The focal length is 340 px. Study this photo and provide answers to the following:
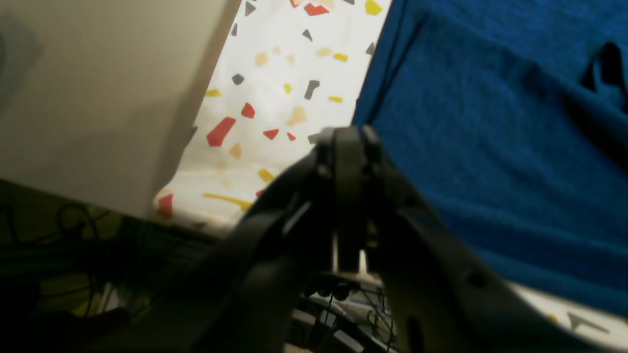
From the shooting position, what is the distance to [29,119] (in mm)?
233

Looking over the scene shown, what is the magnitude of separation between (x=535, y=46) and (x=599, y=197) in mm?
111

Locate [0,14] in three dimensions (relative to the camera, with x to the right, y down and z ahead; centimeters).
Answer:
(-21.0, -11.0, 24.2)

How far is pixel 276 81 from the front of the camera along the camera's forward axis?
8.87 inches

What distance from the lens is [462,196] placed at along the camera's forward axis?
0.209m

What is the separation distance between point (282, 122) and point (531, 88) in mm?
169

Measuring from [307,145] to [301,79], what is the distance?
4.5 cm

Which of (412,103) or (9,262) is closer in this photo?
(412,103)

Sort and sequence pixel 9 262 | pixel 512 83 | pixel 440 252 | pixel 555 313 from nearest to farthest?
1. pixel 440 252
2. pixel 555 313
3. pixel 512 83
4. pixel 9 262

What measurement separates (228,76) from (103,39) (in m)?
0.095

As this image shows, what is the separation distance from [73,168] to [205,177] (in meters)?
0.088

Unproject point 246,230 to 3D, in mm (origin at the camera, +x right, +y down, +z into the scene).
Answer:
(-15, 12, 77)

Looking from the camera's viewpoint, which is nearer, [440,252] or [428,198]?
[440,252]

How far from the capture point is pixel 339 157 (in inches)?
3.99

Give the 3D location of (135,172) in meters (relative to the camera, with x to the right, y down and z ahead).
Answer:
(-0.112, -0.003, 0.226)

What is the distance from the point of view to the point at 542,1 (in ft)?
0.749

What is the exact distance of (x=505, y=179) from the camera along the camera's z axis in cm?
21.0

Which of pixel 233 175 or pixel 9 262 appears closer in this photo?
pixel 233 175

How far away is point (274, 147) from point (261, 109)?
26mm

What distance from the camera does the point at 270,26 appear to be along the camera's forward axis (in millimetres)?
227

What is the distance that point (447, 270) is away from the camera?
0.205ft

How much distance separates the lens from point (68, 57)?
23.8cm

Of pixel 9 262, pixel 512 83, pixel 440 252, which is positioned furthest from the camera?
pixel 9 262
